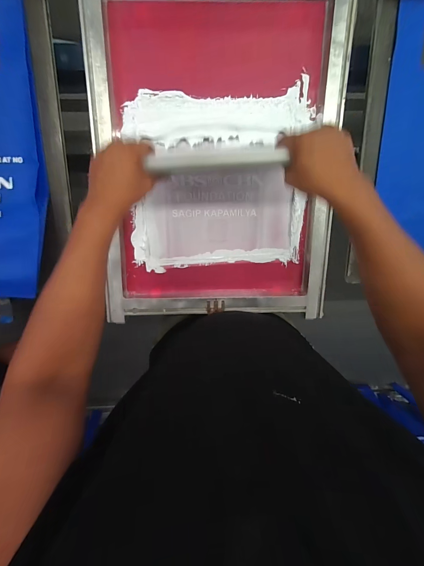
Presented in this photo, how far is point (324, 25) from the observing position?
40.2cm

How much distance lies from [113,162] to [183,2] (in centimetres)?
35.0

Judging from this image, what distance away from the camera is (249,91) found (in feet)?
1.431

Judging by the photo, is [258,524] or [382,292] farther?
[258,524]

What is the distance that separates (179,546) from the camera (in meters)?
0.409

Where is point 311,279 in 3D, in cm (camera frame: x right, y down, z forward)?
(21.6, -1.5, 54.4)

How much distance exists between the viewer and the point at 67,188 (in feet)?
1.552

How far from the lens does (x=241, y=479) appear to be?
0.459 meters

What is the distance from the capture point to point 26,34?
373 millimetres

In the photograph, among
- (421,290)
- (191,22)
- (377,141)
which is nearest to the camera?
(421,290)

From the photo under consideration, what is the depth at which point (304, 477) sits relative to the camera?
17.66 inches

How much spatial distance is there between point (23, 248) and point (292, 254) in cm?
55.0

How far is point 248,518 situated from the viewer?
0.436 m

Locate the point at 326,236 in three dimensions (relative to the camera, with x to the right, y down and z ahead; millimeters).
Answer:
(239, -103, 514)

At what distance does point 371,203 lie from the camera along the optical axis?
290mm

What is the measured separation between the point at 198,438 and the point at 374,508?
10.54 inches

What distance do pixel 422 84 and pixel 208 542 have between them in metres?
0.904

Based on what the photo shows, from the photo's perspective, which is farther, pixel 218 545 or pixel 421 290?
pixel 218 545

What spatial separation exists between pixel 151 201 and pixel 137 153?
0.185 metres

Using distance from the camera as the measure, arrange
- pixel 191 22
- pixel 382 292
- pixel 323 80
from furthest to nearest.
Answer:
pixel 323 80 → pixel 191 22 → pixel 382 292

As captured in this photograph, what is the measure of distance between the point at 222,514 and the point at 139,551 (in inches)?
5.06

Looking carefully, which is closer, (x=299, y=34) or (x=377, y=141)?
(x=299, y=34)

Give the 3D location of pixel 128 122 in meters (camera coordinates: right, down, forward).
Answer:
(-0.165, -0.317, 0.435)
